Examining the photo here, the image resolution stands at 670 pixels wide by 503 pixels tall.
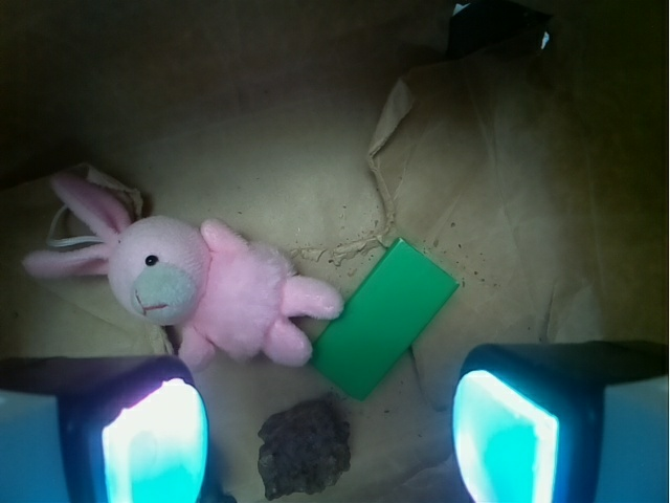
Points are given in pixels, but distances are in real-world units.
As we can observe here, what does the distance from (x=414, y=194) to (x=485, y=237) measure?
1.52 inches

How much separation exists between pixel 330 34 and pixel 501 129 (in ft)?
0.265

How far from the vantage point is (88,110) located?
12.3cm

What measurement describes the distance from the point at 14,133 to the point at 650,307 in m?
0.241

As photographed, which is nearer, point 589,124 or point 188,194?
point 589,124

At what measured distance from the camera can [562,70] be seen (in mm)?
112

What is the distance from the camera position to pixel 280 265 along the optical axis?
0.123 meters

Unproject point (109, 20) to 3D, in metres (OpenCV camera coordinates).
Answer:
(-0.061, -0.068, 0.093)

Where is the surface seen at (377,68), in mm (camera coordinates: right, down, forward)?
(25, -78, 141)

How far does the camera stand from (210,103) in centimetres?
13.7

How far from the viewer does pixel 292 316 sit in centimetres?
13.7

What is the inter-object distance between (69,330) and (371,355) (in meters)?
0.127

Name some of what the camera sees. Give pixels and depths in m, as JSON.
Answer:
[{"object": "pink plush bunny", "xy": [194, 284], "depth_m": 0.111}, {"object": "flat green block", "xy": [386, 318], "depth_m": 0.133}, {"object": "rock", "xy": [305, 447], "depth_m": 0.130}]

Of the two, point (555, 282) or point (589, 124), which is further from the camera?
point (555, 282)

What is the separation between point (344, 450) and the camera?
0.438ft

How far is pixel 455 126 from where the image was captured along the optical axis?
0.143 meters

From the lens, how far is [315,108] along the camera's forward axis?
14.5cm
